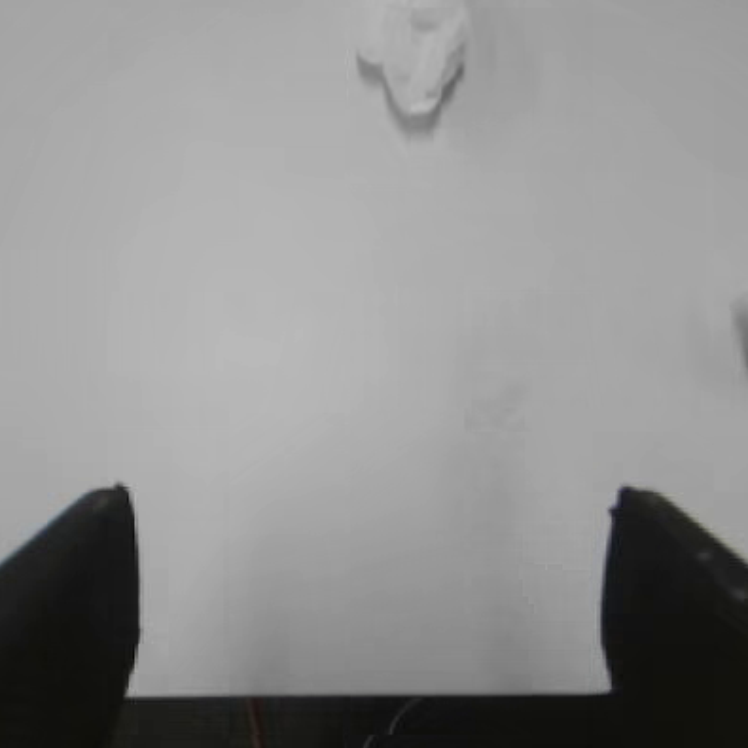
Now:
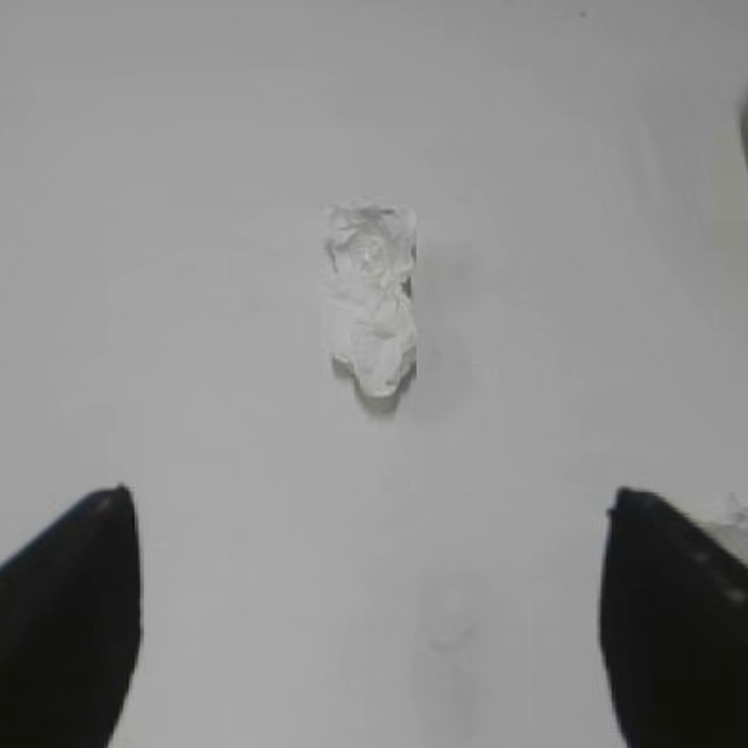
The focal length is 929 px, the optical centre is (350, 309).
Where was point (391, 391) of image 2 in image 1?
[430, 105]
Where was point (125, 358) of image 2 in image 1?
[93, 52]
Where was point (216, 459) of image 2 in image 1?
[214, 190]
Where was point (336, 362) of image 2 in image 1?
[362, 63]
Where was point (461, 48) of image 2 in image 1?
out of view
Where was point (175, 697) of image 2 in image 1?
[176, 470]
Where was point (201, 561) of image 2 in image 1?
[200, 317]
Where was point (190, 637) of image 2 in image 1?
[191, 404]
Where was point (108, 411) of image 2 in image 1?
[77, 125]
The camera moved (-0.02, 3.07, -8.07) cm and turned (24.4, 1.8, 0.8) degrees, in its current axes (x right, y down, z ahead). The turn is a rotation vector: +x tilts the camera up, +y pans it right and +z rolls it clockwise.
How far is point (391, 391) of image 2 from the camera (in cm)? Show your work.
Match in image 1: (430, 105)
Lens distortion: small
Corrected for the turn = (430, 105) rotated by (-24.4, -1.8, -0.8) degrees = (400, 506)
Disparity in y = 506 - 391 = 115 px
Pixels from centre = 506 - 309 = 197 px
Depth = (focal length * move down - pixels from centre * move ahead) / disparity = (929 * 3.07 - 197 * (-8.07)) / 115 = (2852.03 - (-1589.79)) / 115 = 4441.82 / 115 = 38.6 cm
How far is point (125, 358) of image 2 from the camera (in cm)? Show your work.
Match in image 1: (93, 52)
Lens distortion: small
Corrected for the turn = (93, 52) rotated by (-24.4, -1.8, -0.8) degrees = (67, 458)
Disparity in y = 458 - 358 = 100 px
Pixels from centre = 458 - 309 = 149 px
Depth = (focal length * move down - pixels from centre * move ahead) / disparity = (929 * 3.07 - 149 * (-8.07)) / 100 = (2852.03 - (-1202.43)) / 100 = 4054.46 / 100 = 40.5 cm
